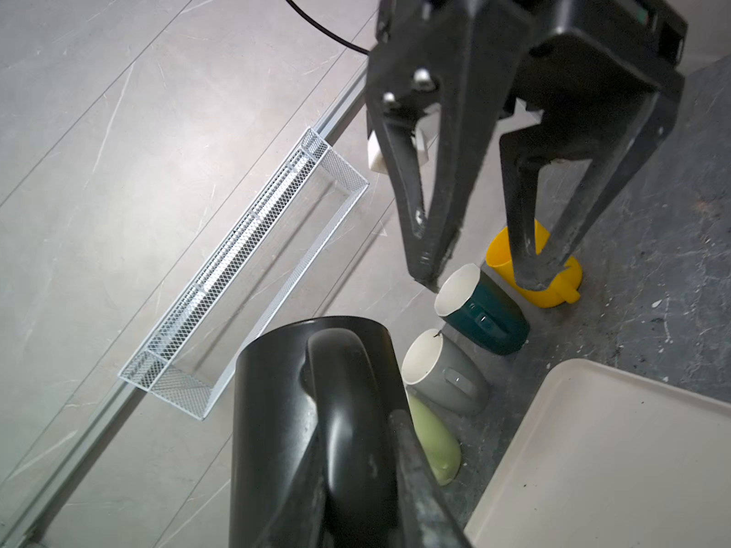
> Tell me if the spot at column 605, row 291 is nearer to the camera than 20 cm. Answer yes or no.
no
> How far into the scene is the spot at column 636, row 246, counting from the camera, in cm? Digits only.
36.6
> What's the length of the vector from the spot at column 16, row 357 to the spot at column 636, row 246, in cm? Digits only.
91.3
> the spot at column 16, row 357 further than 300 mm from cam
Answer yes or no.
yes
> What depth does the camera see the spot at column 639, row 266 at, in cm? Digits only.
34.9
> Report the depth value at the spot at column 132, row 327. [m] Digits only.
0.537
